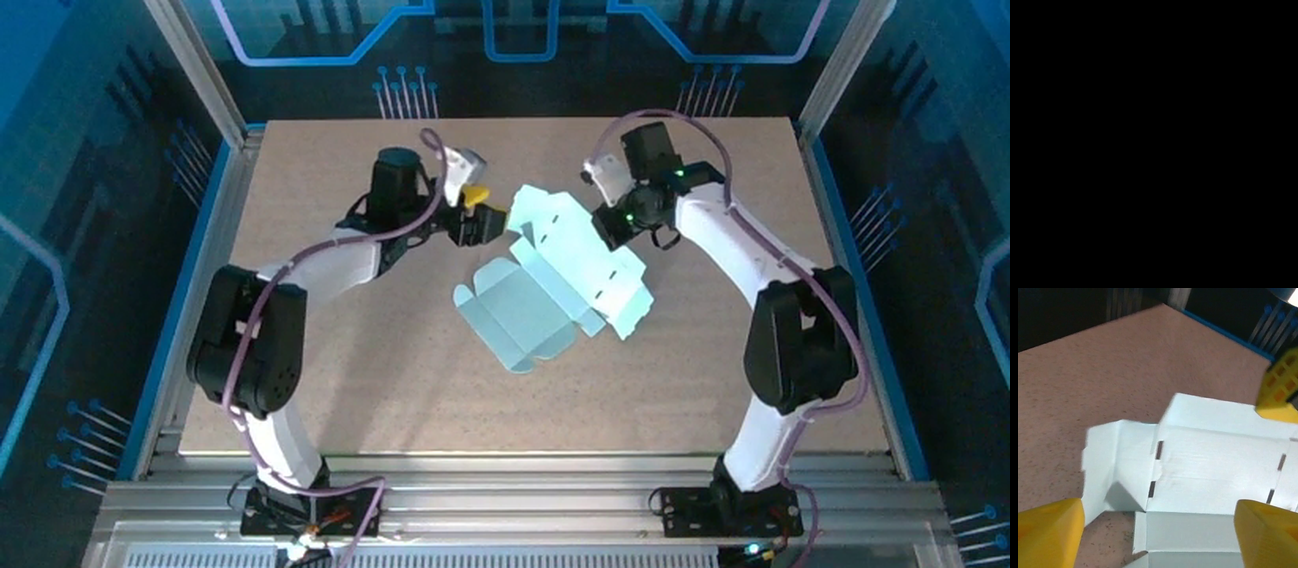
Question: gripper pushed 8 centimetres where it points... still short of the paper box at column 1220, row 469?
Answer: Yes

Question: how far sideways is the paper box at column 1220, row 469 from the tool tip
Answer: Right by 6.7 centimetres

